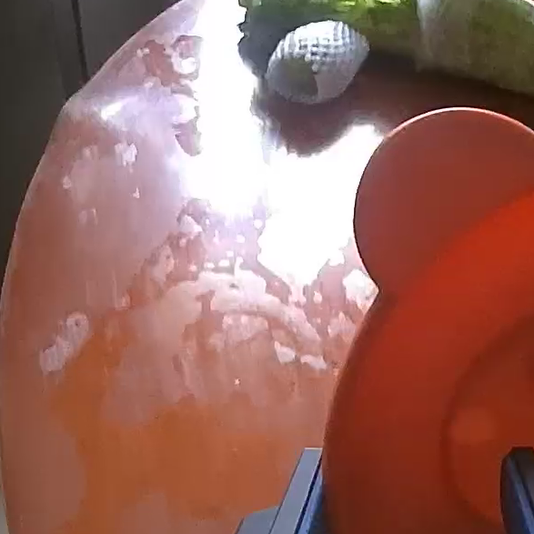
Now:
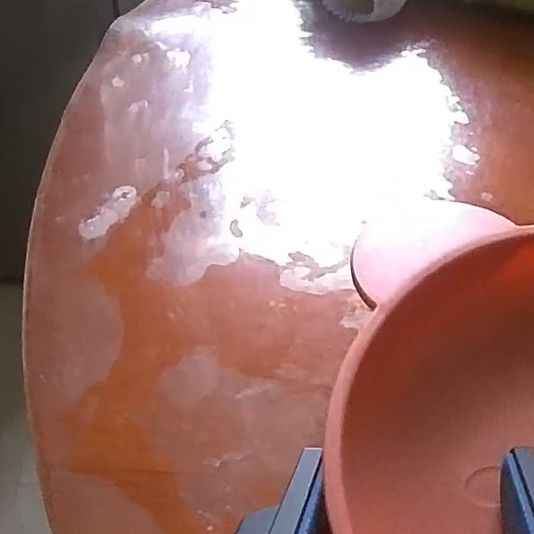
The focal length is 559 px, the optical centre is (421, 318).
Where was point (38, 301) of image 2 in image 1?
[7, 432]
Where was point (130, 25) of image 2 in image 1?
[83, 105]
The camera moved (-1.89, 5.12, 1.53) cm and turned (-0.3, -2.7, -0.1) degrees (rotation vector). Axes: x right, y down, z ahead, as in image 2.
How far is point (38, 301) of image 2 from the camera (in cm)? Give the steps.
In image 1: (7, 432)
Lens distortion: too large to triangulate
Depth by eye ≈ 17.0 cm
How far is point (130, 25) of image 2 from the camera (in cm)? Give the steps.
In image 1: (83, 105)
Lens distortion: too large to triangulate
Depth by eye ≈ 29.8 cm
